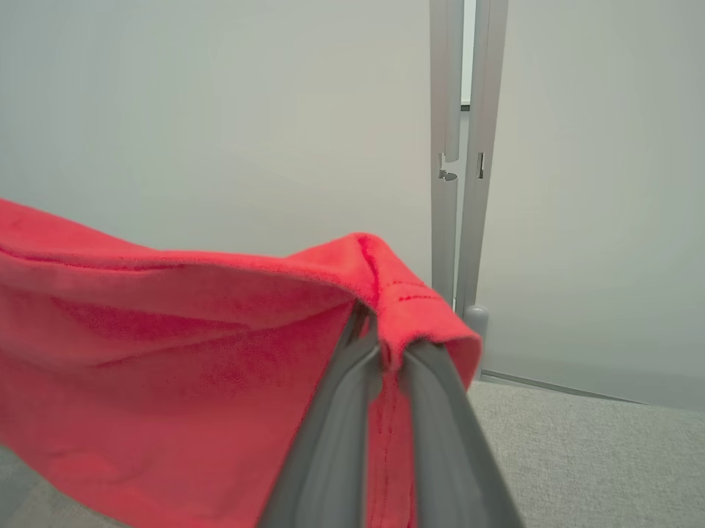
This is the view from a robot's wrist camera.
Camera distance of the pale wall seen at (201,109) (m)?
I'd say 0.562m.
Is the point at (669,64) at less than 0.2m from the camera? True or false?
False.
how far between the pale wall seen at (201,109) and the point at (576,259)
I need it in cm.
Estimated: 61.3cm.
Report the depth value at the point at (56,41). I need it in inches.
It's about 22.1in away.
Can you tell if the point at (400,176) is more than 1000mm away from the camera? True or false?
False.
